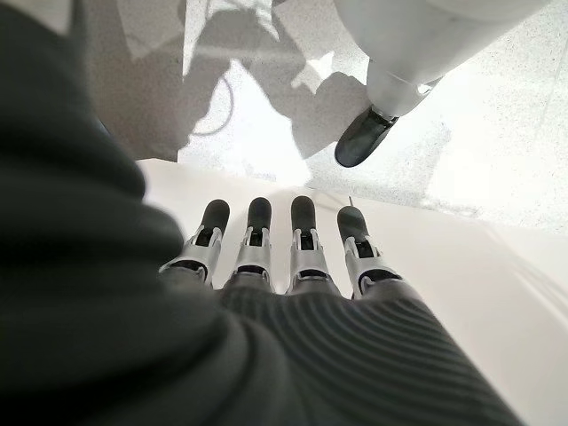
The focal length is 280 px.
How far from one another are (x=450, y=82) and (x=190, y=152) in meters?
0.546

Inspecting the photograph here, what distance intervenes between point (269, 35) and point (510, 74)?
1.498 feet

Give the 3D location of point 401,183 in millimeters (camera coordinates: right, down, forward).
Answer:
(293, -28, 604)

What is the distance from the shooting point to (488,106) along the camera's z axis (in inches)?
21.71

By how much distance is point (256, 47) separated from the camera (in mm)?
558

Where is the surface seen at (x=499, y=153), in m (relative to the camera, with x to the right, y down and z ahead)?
(0.467, -0.085, 0.572)

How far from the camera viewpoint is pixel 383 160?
59.8 centimetres

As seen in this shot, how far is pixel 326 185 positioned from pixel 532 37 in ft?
1.457

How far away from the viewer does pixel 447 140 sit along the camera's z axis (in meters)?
0.575

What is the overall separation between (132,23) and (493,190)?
823 millimetres

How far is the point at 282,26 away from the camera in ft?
1.771

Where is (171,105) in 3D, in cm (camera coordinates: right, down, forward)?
(-20.5, -20.1, 61.9)

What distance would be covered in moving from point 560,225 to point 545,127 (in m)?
0.214

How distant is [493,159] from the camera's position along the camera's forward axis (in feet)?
1.886

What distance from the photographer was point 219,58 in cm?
58.1

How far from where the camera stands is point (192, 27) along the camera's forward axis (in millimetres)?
571

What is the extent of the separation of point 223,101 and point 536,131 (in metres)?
0.622

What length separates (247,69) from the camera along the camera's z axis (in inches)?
22.63
